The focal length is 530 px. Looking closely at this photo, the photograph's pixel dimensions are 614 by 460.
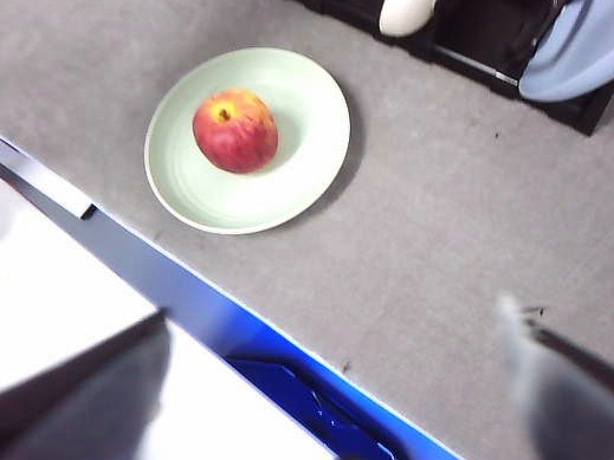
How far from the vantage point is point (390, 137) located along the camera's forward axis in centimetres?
50.2

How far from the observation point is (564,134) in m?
0.465

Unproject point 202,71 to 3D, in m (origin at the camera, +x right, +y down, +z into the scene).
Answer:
(-0.104, -0.160, 0.543)

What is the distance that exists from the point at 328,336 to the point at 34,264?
292mm

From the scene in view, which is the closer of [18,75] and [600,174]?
[600,174]

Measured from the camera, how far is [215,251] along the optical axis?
49.8cm

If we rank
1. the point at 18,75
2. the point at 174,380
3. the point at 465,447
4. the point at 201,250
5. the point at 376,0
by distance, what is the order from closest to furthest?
the point at 465,447
the point at 174,380
the point at 201,250
the point at 376,0
the point at 18,75

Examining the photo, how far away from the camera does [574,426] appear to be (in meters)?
0.098

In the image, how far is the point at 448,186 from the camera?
47.2cm

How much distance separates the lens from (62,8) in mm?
648

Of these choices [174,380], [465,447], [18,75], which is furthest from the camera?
[18,75]

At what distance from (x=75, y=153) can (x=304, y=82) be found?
249 millimetres

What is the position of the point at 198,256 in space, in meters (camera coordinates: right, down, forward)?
(-0.100, 0.024, 0.500)

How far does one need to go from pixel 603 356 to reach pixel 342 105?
0.999 ft

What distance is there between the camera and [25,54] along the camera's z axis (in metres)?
0.632

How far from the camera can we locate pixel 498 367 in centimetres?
41.1

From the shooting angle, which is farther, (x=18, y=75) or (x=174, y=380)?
(x=18, y=75)

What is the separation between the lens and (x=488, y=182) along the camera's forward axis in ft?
1.526

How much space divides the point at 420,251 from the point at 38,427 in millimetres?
400

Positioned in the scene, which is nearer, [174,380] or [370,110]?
[174,380]

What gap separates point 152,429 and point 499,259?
320 mm

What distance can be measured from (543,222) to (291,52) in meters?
0.287

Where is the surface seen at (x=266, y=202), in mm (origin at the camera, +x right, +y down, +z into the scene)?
(-37, -25, 498)
